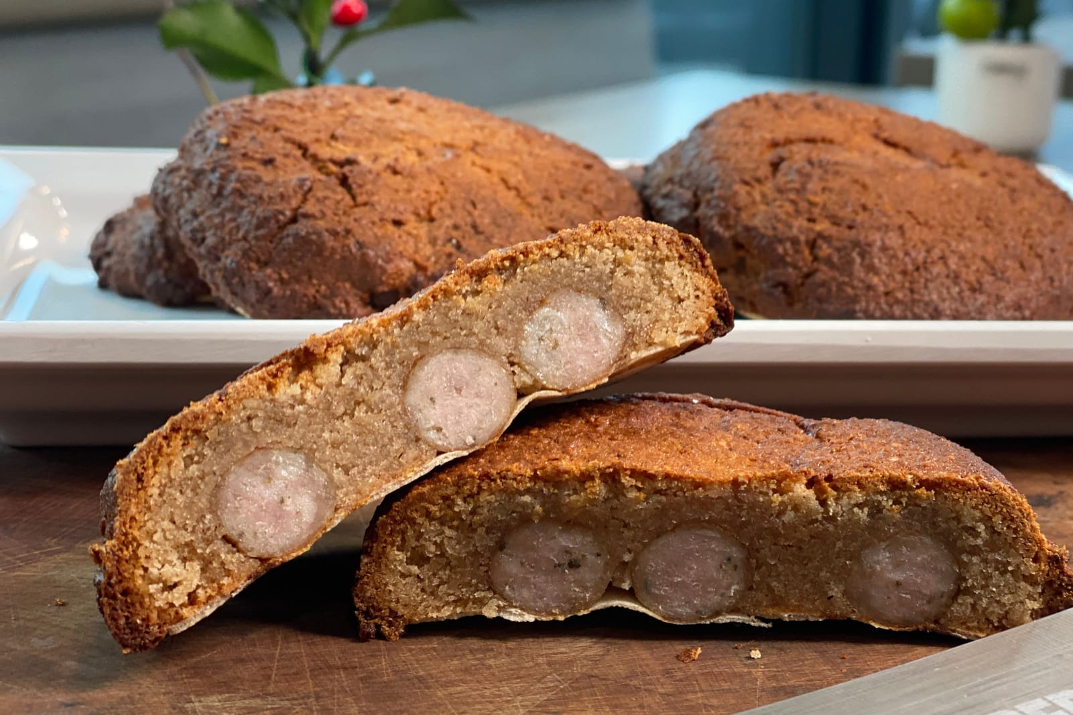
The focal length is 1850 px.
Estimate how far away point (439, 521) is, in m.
0.282
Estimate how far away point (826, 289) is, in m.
0.361
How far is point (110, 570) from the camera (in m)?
0.268
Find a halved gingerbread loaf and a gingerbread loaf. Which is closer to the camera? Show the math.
Halved gingerbread loaf: at (714, 523), depth ≈ 28.2 cm
Gingerbread loaf: at (876, 216), depth ≈ 36.8 cm
Compare the depths: 28.2 < 36.8
Answer: halved gingerbread loaf
